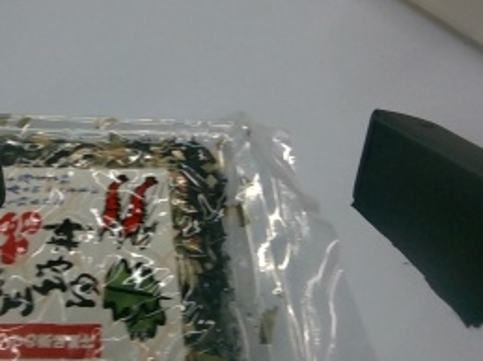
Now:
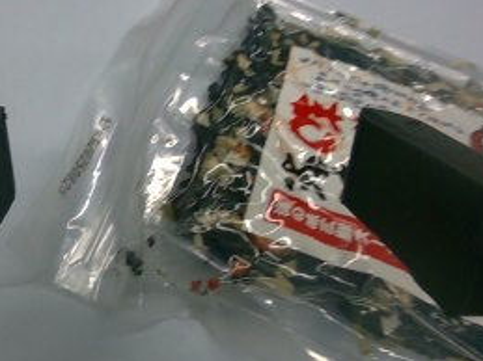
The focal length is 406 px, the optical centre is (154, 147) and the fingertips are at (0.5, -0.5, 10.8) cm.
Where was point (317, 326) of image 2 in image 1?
out of view
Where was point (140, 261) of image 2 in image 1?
out of view
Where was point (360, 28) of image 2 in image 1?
[11, 123]
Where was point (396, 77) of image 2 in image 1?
[42, 160]
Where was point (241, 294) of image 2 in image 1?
out of view
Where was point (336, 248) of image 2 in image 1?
out of view
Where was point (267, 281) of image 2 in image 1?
out of view
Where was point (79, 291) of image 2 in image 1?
out of view
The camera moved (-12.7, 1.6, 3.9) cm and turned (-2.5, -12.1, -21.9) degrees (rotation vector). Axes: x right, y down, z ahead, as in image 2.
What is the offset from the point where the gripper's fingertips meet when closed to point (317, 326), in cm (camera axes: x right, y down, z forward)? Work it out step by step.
Match in image 1: out of view, so can't triangulate
Depth by eye ≈ 12.6 cm
Right of the camera = (x - centre x) × depth / focal length = (317 - 154) × 12.6 / 406 = 5.1 cm
Down from the camera = (y - centre y) × depth / focal length = (326 - 147) × 12.6 / 406 = 5.6 cm
From the fingertips = (right, down, depth) - fingertips = (5.1, 5.6, 12.6) - (0.5, -0.5, 10.8) = (4.6, 6.1, 1.8) cm
Between the fingers? no
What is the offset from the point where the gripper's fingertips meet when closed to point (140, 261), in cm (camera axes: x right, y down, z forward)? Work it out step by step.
Match in image 1: out of view, so can't triangulate
Depth by eye ≈ 13.6 cm
Right of the camera = (x - centre x) × depth / focal length = (140 - 154) × 13.6 / 406 = -0.5 cm
Down from the camera = (y - centre y) × depth / focal length = (261 - 147) × 13.6 / 406 = 3.8 cm
From the fingertips = (right, down, depth) - fingertips = (-0.5, 3.8, 13.6) - (0.5, -0.5, 10.8) = (-1.0, 4.3, 2.8) cm
Between the fingers? no
